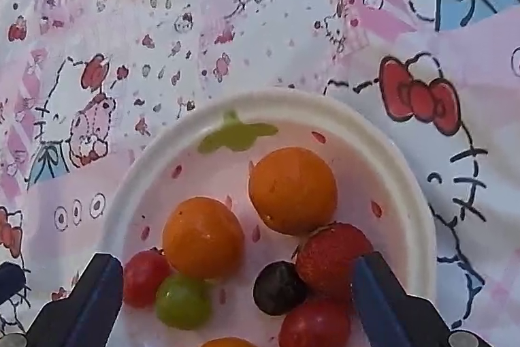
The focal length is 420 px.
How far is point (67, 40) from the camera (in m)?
0.394
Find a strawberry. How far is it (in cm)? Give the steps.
Pixel: (331, 251)
Opposite edges: (317, 292), (347, 223)
Size in pixels = sqrt((347 - 317)^2 + (292 - 223)^2) = 75 px
True size ≈ 3.4 cm
Depth = focal length * true size / size in pixels = 420 * 3.4 / 75 = 19.0 cm
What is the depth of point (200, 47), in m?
0.287
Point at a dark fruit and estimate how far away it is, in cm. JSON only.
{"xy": [278, 288], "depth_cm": 19.1}
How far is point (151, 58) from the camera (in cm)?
31.5
